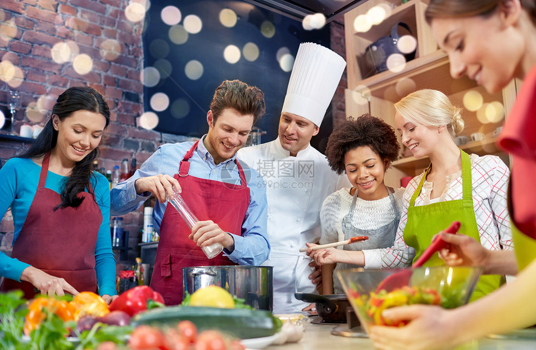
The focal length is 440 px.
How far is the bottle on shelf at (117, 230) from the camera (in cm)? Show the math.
Opposite edges: (117, 216), (117, 247)
Actual size ≈ 22.6 cm
Apparent size = 247 − 216 = 31 px
Depth = focal length × actual size ÷ apparent size = 440 × 22.6 ÷ 31 = 320.8 cm
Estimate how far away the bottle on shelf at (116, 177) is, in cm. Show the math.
Opposite edges: (115, 165), (115, 186)
Actual size ≈ 15.3 cm
Apparent size = 186 − 165 = 21 px
Depth = focal length × actual size ÷ apparent size = 440 × 15.3 ÷ 21 = 320.6 cm
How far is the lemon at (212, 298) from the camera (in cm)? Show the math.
Opposite edges: (190, 299), (234, 302)
Actual size ≈ 7.8 cm
Apparent size = √((234 − 190)² + (302 − 299)²) = 44 px
Depth = focal length × actual size ÷ apparent size = 440 × 7.8 ÷ 44 = 78.0 cm
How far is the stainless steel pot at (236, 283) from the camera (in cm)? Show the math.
Opposite edges: (183, 285), (273, 289)
Actual size ≈ 20.9 cm
Apparent size = √((273 − 183)² + (289 − 285)²) = 90 px
Depth = focal length × actual size ÷ apparent size = 440 × 20.9 ÷ 90 = 102.2 cm
